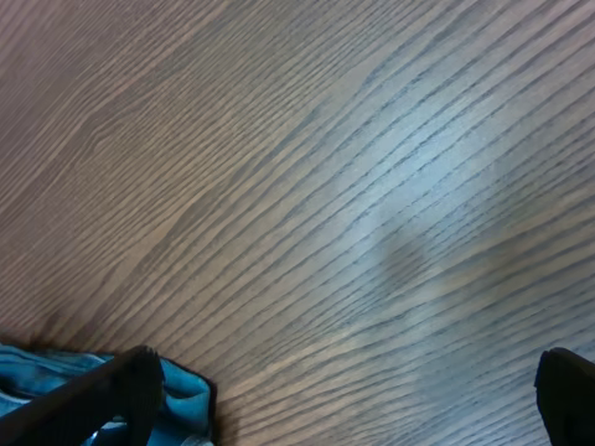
by how far is the denim at pixel (6, 376) above or below the gripper axis in the wrist cam image
Use centimetres. 15 centimetres down
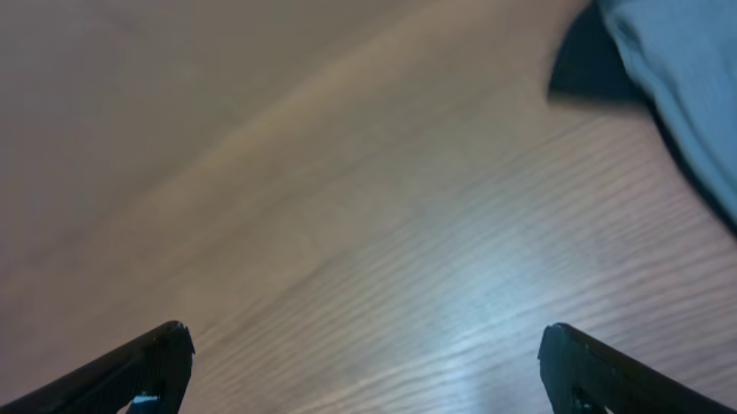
by how far is the grey cloth at pixel (674, 35) above or below the gripper axis in the wrist cam image
Use centimetres. 7 centimetres up
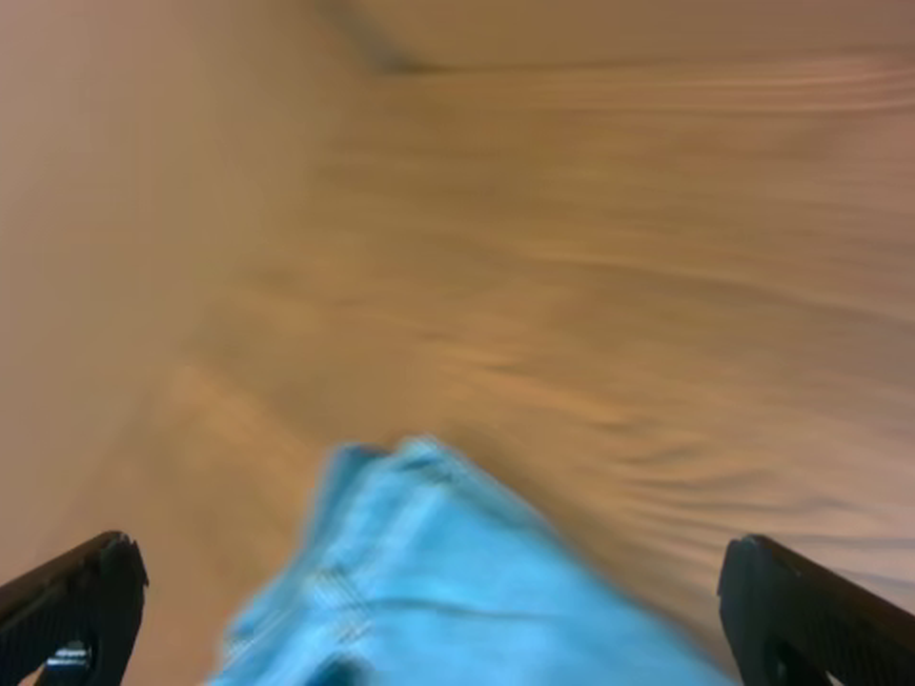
by how far is the denim at pixel (433, 591) above or below the gripper axis in the wrist cam image
Use centimetres. 16 centimetres down
